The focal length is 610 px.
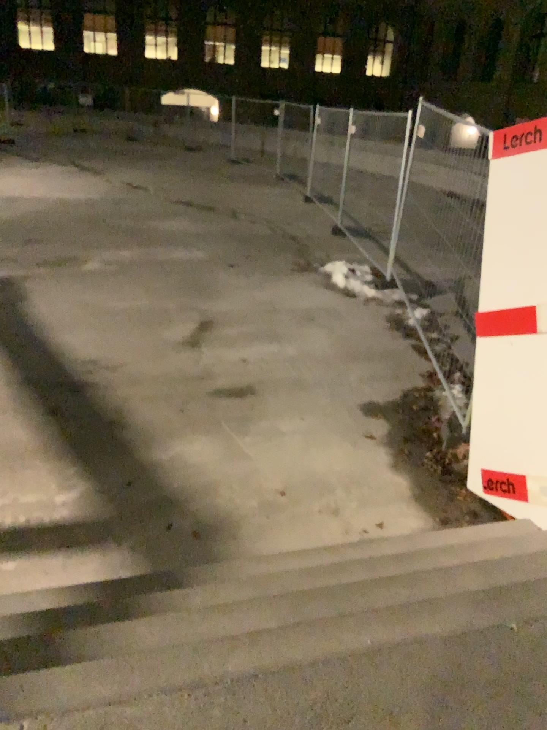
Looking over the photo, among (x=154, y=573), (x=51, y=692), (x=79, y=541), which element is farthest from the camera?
(x=79, y=541)

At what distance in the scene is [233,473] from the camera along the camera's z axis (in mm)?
3836

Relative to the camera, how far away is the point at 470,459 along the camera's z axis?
3.71 metres

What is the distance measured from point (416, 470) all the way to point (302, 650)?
231cm

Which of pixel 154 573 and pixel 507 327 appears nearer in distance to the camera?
pixel 154 573

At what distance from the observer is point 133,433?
13.6 ft

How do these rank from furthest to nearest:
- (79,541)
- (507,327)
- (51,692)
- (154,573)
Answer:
(507,327) > (79,541) > (154,573) > (51,692)

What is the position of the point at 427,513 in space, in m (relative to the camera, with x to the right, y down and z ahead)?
(0.90, 0.91, 3.55)

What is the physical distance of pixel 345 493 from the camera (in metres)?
3.71

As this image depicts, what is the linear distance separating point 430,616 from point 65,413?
3.04 metres

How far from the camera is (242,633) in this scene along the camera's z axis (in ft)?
6.51

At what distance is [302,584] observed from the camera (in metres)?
2.47

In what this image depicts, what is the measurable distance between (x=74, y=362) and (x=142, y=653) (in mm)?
3455

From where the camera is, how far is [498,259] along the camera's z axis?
3.44 m

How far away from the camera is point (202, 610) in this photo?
89.9 inches

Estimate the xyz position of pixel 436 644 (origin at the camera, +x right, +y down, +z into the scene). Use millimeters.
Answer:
(459, 806, 1718)

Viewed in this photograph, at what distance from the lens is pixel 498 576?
2.43 metres

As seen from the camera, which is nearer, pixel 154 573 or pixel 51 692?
pixel 51 692

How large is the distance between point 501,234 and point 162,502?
2.44 m

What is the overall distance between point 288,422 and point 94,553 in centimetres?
177

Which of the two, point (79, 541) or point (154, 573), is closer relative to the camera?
point (154, 573)

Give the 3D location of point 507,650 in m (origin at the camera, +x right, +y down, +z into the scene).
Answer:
(0.66, 0.83, 1.73)

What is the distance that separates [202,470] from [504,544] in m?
1.81
